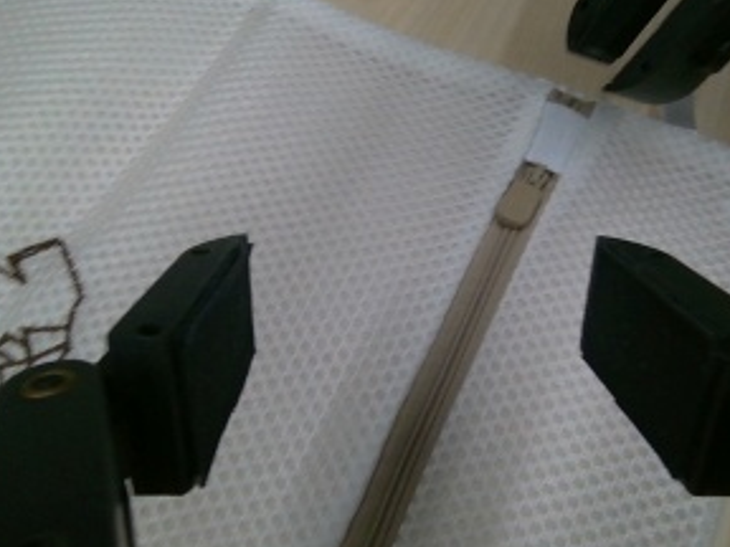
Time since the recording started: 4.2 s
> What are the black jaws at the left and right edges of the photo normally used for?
They are used to grip and hold objects.
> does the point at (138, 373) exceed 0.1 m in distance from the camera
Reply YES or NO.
NO.
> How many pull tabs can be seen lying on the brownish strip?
Just one
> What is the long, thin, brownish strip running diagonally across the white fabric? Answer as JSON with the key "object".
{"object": "zipper"}
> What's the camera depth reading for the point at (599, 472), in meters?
0.145 m.
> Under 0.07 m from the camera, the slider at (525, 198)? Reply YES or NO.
NO.
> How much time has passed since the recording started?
4.2 seconds
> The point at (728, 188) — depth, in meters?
0.179 m.
